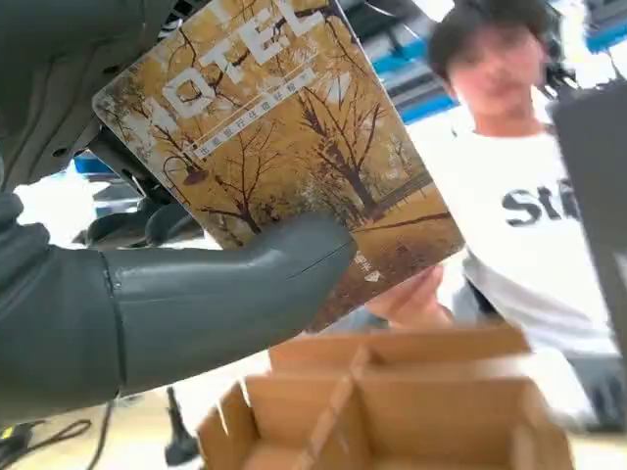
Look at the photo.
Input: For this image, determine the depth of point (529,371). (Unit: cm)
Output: 18.9 centimeters
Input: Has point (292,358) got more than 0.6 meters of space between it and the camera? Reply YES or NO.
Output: NO
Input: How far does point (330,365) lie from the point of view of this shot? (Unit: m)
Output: 0.275 meters
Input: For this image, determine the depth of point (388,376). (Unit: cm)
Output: 22.7 centimeters
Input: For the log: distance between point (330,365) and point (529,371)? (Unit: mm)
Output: 125 millimeters
